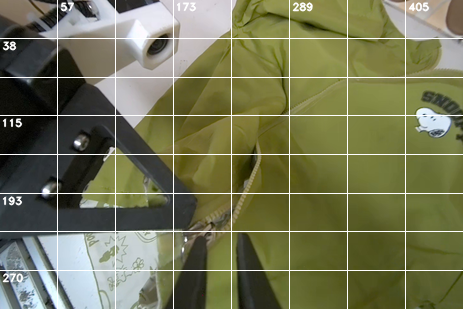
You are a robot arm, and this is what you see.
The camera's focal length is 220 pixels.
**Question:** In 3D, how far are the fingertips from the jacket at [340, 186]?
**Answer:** about 236 mm

